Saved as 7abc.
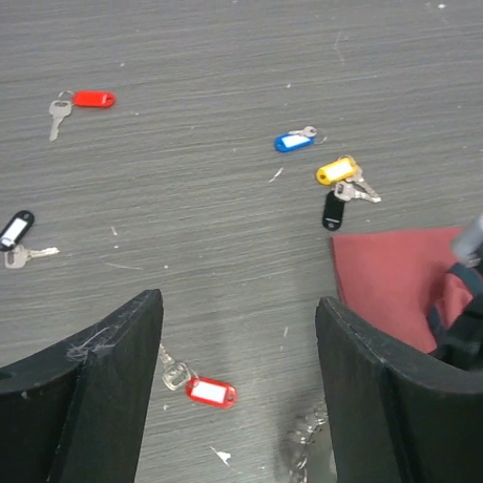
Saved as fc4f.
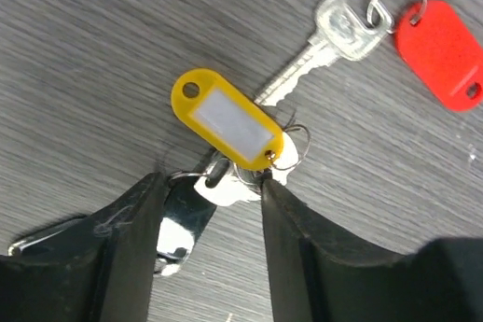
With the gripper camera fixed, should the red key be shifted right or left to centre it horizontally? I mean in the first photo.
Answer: right
